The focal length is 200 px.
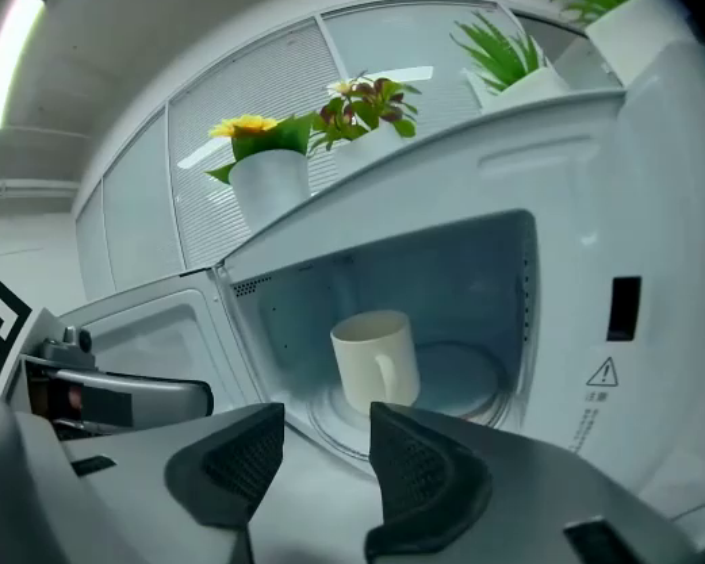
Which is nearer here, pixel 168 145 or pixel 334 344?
pixel 334 344

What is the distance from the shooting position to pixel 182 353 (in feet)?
0.626

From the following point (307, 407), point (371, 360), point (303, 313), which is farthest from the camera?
point (303, 313)

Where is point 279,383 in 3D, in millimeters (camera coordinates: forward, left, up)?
(263, 105, -148)

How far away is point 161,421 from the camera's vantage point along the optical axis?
68 millimetres

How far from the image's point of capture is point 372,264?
0.405 m

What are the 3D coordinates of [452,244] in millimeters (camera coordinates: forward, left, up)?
(298, -151, 59)

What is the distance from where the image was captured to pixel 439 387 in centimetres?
21.7

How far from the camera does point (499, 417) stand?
144 mm

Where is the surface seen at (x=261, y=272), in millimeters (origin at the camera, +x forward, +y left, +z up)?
(169, 79, 9)

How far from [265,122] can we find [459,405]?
14.28 inches

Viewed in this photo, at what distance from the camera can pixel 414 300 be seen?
357 millimetres

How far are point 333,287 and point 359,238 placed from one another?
30.1cm

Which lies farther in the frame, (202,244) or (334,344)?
(202,244)

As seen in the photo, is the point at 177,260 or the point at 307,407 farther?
the point at 177,260

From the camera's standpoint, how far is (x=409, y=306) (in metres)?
0.365

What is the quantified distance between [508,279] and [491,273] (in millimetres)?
23

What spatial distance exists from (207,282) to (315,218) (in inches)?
7.40

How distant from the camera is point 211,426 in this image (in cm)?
5.0

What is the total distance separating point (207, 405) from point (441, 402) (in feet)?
0.716

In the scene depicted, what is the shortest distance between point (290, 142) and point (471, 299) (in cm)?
31.9

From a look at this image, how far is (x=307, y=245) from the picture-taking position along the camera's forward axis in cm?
12.4

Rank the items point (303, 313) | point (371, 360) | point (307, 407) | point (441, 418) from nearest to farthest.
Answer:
point (441, 418) → point (371, 360) → point (307, 407) → point (303, 313)
